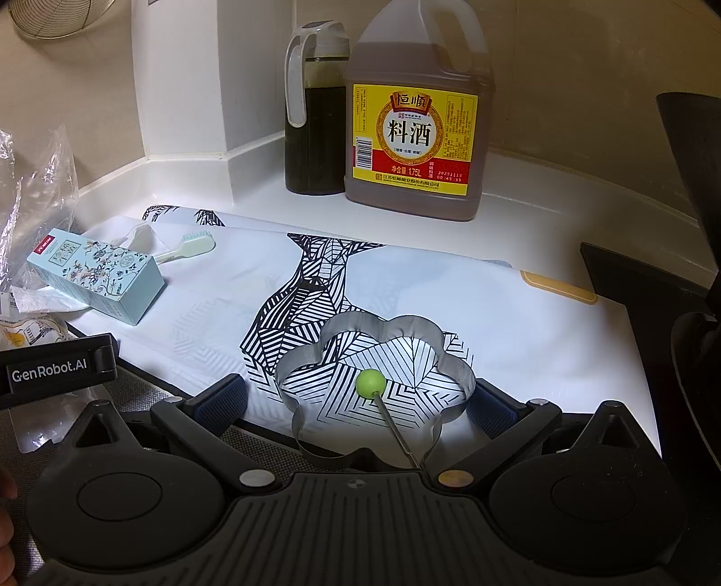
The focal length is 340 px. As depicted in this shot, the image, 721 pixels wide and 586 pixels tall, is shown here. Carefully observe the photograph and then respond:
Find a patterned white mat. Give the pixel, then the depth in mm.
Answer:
[451, 280], 194 mm

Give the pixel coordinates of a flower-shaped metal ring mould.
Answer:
[383, 334]

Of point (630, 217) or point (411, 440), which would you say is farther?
point (630, 217)

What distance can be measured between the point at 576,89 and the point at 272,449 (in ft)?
1.436

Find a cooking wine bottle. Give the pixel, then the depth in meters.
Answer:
[415,126], 0.266 meters

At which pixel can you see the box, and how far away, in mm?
[97, 275], 172 mm

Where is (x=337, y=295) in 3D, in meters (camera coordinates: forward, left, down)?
(0.194, 0.012, -0.003)

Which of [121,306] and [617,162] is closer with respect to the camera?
[121,306]

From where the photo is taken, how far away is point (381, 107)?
267mm

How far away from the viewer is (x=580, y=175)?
32.2cm

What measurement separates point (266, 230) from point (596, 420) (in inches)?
10.19

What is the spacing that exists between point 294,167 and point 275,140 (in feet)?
0.208

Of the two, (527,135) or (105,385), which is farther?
(527,135)

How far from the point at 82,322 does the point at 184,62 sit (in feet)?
0.925

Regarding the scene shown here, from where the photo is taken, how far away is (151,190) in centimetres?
35.8

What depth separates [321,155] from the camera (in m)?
0.330

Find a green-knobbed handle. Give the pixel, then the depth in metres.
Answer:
[371, 383], 0.143 metres

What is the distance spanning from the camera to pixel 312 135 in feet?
1.028

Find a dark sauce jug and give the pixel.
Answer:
(316, 117)

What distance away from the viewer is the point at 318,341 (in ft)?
0.553

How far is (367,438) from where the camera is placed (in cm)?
12.7

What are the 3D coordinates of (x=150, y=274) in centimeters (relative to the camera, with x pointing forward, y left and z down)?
(18.9, 13.5, -1.7)

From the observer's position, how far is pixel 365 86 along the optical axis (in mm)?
261
